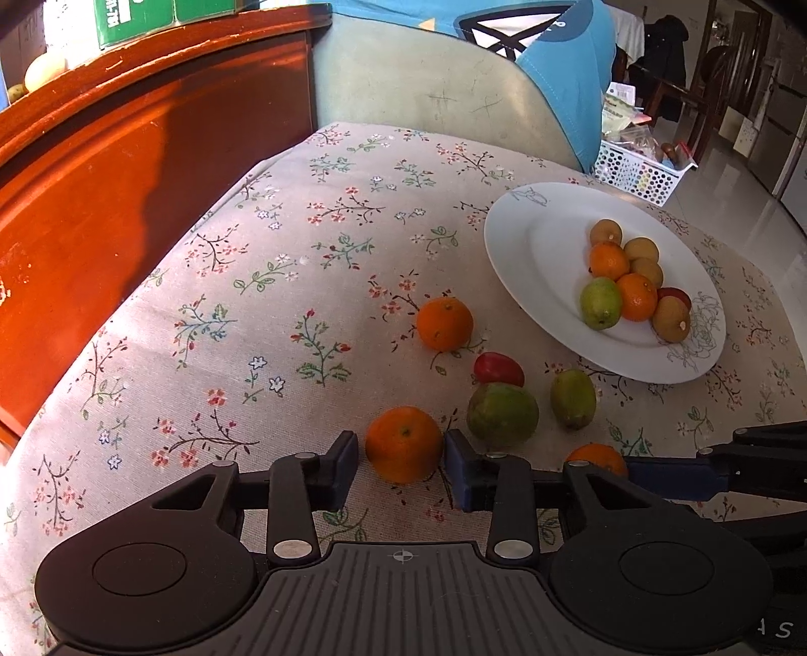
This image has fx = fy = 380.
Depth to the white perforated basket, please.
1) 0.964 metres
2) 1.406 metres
1
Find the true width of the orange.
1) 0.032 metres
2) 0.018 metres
1
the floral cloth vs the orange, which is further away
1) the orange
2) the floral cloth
2
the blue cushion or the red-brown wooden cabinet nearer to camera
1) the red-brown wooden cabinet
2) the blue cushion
1
